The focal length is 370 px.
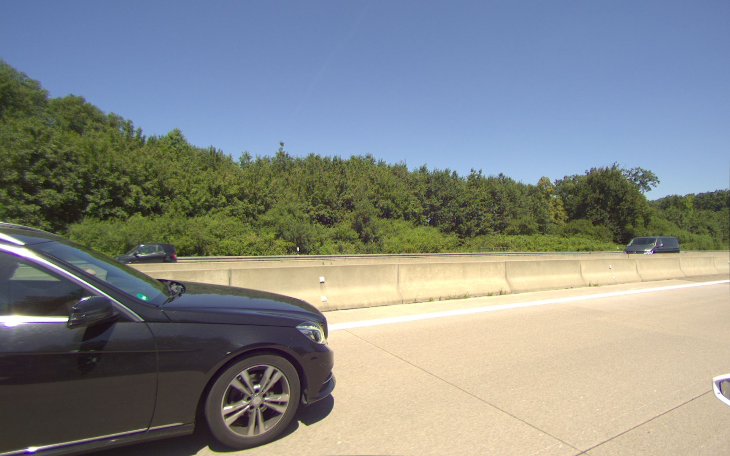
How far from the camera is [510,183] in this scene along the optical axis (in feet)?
253

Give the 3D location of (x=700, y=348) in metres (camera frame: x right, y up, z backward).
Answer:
(4.51, -1.53, -5.08)

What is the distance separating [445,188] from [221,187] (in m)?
42.1

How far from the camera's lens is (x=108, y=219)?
2891 cm

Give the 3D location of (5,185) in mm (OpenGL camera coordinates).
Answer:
(-22732, 2709, -23461)

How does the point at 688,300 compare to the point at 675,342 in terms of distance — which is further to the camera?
the point at 688,300

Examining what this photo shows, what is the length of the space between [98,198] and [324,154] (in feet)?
113

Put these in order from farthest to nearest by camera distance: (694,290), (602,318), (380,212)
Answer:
(380,212)
(694,290)
(602,318)

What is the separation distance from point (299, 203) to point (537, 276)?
97.0ft

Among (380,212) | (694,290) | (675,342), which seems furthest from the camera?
(380,212)

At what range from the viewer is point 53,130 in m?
27.6

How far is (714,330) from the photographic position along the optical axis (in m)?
6.02

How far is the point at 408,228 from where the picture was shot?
130ft

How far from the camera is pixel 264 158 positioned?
176 feet

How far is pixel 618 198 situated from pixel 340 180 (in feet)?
197

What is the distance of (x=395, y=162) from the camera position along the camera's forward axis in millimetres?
62369

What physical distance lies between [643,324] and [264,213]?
99.0ft

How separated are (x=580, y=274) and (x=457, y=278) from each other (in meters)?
5.26

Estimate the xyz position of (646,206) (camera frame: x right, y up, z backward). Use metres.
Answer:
(54.35, 4.46, -72.94)

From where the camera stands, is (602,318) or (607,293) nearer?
(602,318)

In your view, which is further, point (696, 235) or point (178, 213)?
point (696, 235)

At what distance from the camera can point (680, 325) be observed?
6426mm

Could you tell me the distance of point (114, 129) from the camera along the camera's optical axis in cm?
4006
